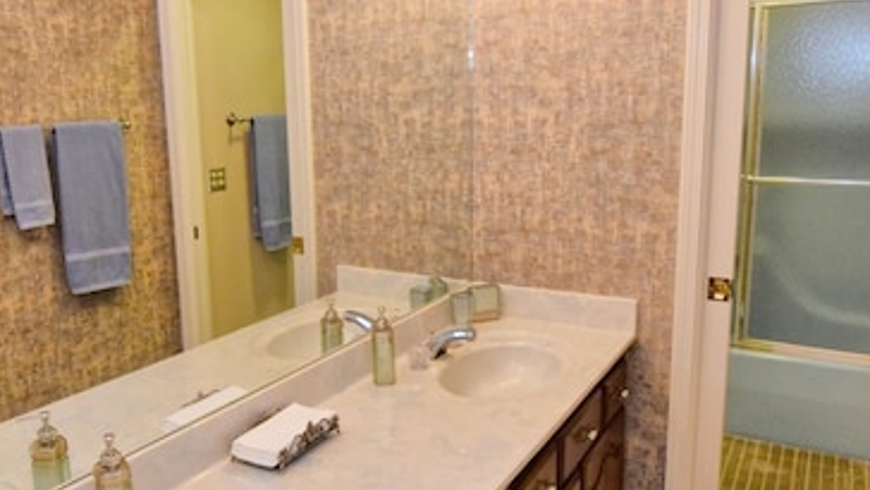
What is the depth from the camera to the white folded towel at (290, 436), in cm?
153.5
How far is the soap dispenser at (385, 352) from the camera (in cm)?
196.4
